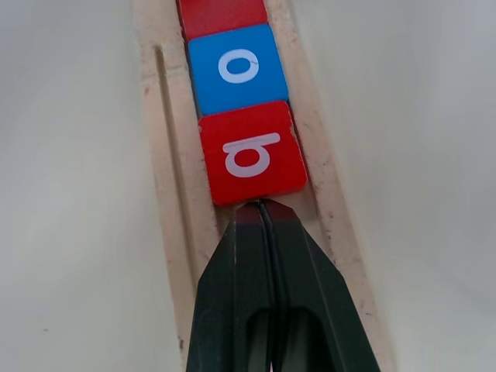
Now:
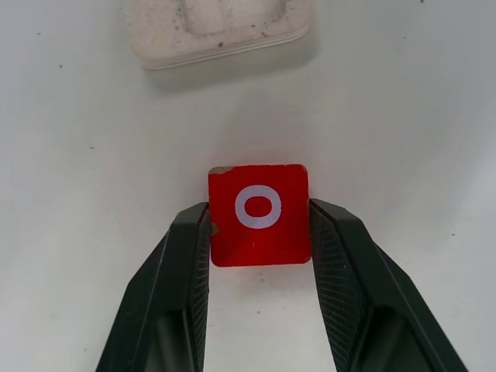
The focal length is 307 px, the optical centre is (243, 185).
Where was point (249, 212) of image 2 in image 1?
moved
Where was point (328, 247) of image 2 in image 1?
on the gripper
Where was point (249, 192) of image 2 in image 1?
moved
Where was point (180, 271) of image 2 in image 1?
on the gripper
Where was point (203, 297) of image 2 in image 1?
on the gripper
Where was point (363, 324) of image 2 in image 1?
on the gripper
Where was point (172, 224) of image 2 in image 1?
on the gripper
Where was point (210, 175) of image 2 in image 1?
moved
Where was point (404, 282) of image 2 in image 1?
on the gripper
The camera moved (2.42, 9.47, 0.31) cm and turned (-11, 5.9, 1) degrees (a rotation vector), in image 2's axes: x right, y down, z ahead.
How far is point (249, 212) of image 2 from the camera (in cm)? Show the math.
In image 1: it moved, so can't triangulate
Estimated depth ≈ 9.5 cm
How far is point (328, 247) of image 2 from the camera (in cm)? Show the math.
In image 1: it moves with the camera, so can't triangulate
Estimated depth ≈ 7.8 cm
